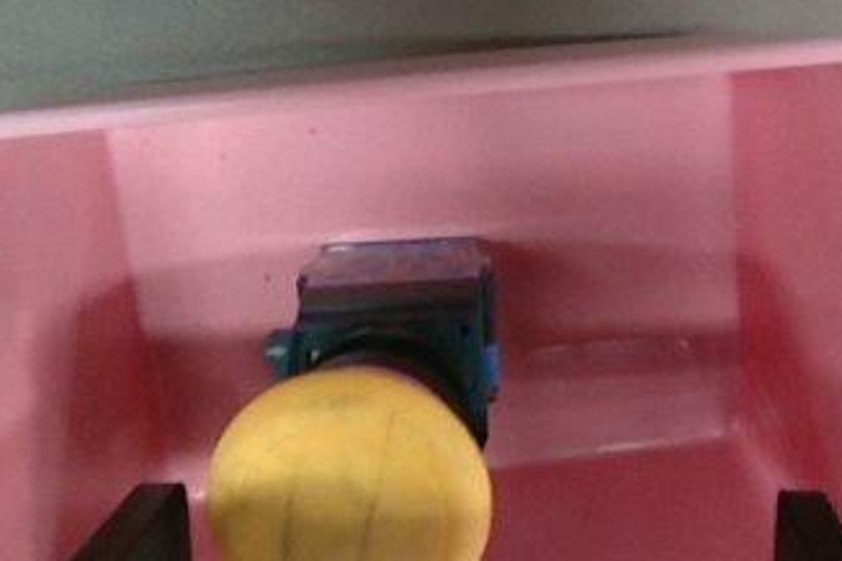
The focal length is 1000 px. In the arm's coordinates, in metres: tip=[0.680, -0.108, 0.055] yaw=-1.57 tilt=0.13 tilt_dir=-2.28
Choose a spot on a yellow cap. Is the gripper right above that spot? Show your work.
Yellow cap: at (348, 482)
Spot straight below the gripper: (480, 373)
Error right in the picture ≈ -0.019 m
Error up in the picture ≈ 0.022 m, after correcting for the viewing angle (in raw pixels, the point is below the landing spot)
Picture right, in the arm's axes = (cos(yaw), sin(yaw)) = (cos(-1.57), sin(-1.57)) = (0.001, -1.000)
Picture up, in the arm's axes = (-sin(yaw), cos(yaw)) = (1.000, 0.001)
Move = error right × picture right + error up × picture up = -0.019 × (0.001, -1.000) + 0.022 × (1.000, 0.001) = (0.022, 0.019) m
Goal = tip + move = (0.680, -0.108) + (0.022, 0.019) = (0.702, -0.089) m
Distance to move = √(0.022² + 0.019²) = 0.029 m
Lined up (within 0.02 m)? 0.029 ≥ 0.02, so no
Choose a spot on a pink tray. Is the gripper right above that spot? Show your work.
Pink tray: at (691, 207)
Spot straight below the gripper: (480, 373)
Error right in the picture ≈ 0.047 m
Error up in the picture ≈ 0.036 m
Picture right, in the arm's axes = (cos(yaw), sin(yaw)) = (cos(-1.57), sin(-1.57)) = (0.001, -1.000)
Picture up, in the arm's axes = (-sin(yaw), cos(yaw)) = (1.000, 0.001)
Move = error right × picture right + error up × picture up = 0.047 × (0.001, -1.000) + 0.036 × (1.000, 0.001) = (0.036, -0.047) m
Goal = tip + move = (0.680, -0.108) + (0.036, -0.047) = (0.716, -0.155) m
Distance to move = √(0.036² + (-0.047)²) = 0.059 m
Lined up (within 0.02 m)? 0.059 ≥ 0.02, so no
